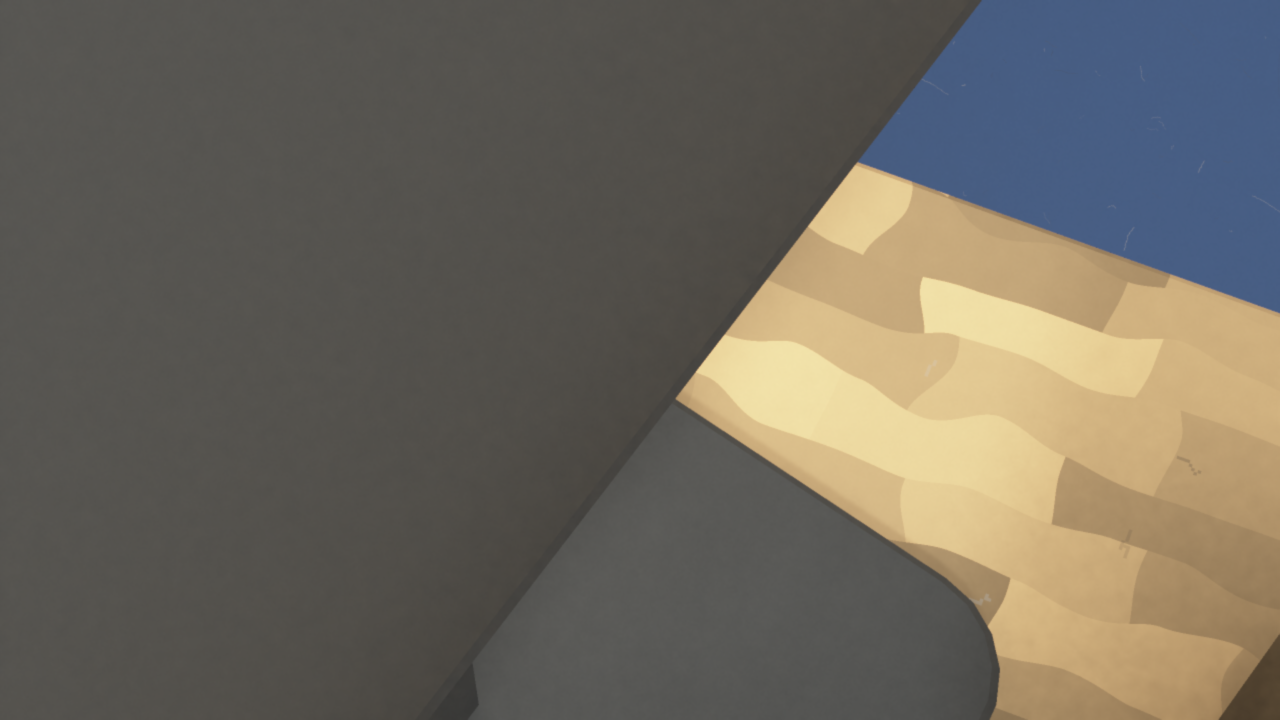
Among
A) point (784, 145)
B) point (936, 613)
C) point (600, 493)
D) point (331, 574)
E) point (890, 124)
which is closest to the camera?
point (331, 574)

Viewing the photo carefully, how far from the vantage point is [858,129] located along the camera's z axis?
1.801ft

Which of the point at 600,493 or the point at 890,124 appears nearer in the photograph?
the point at 600,493

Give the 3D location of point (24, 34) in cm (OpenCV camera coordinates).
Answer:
(-5.3, -2.8, 24.1)

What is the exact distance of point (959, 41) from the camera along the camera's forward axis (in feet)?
4.61

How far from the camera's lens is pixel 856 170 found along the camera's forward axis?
0.66m

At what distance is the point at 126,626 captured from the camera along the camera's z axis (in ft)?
1.14

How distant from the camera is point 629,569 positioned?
2.003 ft

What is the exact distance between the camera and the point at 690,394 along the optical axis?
25.11 inches

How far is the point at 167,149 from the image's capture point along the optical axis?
0.917ft

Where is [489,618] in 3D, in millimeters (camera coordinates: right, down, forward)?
(-28, 47, 515)

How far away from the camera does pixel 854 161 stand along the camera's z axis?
0.56 m

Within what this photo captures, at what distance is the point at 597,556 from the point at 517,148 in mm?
248

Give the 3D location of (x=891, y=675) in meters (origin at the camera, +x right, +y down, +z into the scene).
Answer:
(0.054, 0.067, 0.602)

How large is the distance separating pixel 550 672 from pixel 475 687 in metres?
0.02

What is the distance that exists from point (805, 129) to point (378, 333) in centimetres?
16.1

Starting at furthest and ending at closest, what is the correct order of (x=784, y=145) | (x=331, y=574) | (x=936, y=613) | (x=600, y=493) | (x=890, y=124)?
(x=890, y=124) > (x=936, y=613) > (x=600, y=493) > (x=784, y=145) > (x=331, y=574)

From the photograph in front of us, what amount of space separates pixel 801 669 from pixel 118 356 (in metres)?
0.32

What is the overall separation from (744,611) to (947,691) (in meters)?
0.05

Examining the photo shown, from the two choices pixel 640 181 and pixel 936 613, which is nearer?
pixel 640 181

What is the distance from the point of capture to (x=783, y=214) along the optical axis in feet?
1.75

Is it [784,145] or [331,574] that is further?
[784,145]

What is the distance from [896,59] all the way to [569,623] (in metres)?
0.15
